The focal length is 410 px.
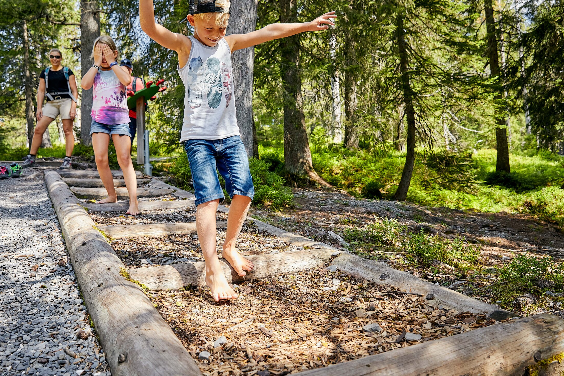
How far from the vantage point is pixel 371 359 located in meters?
1.61

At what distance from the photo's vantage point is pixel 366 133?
1034cm

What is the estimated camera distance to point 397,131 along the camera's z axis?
10.6 metres

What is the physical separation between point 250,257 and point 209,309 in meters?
0.68

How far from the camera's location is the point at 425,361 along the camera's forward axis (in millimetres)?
1625

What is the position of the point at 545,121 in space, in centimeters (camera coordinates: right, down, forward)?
(642, -162, 973)

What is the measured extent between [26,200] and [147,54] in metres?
7.60

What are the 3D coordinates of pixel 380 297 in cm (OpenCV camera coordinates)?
(64, 70, 262)

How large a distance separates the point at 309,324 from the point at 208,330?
0.56 metres

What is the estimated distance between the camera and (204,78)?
109 inches

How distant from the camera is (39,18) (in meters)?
14.9

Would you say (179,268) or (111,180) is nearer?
(179,268)

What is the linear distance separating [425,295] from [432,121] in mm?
10573

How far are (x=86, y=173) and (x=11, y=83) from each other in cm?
2211

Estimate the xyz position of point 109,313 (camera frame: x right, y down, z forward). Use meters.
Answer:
(-0.84, 0.61, 2.02)

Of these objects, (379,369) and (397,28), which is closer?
(379,369)

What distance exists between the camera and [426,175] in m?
12.7

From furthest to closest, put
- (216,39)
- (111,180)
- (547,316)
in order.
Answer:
(111,180) > (216,39) > (547,316)

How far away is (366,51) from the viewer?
9.82m

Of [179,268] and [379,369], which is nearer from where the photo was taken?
[379,369]

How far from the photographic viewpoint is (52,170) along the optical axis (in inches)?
325

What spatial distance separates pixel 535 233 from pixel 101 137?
703 cm

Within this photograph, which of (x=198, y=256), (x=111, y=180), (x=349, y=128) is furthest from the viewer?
(x=349, y=128)
